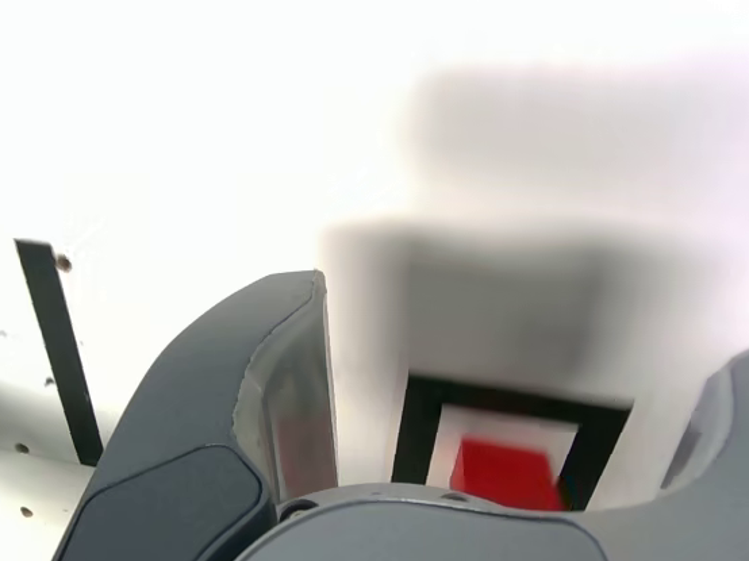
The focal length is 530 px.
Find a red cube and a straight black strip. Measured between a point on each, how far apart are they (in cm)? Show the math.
Red cube: at (507, 473), depth ~ 23.6 cm
Straight black strip: at (60, 352), depth ~ 28.0 cm
Difference in the image plane ~ 22.9 cm
Depth difference = 28.0 - 23.6 = 4.4 cm
Straight-line distance = sqrt(difference in the image plane**2 + depth difference**2) = sqrt(22.9**2 + 4.4**2) = 23.3 cm
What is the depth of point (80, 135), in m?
0.215
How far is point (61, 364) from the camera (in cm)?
28.4
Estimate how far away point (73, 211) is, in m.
0.234
